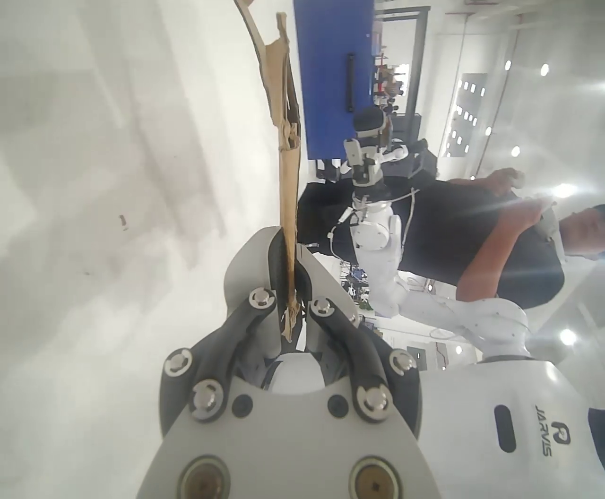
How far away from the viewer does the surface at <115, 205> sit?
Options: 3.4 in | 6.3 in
6.3 in
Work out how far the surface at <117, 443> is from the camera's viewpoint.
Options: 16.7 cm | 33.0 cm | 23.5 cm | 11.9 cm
16.7 cm
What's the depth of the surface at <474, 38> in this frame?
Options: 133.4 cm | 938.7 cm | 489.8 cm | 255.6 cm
489.8 cm
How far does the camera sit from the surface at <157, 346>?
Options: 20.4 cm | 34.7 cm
20.4 cm
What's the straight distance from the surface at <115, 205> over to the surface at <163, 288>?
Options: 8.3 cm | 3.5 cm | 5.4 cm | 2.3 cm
8.3 cm
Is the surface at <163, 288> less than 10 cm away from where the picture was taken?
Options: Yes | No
No
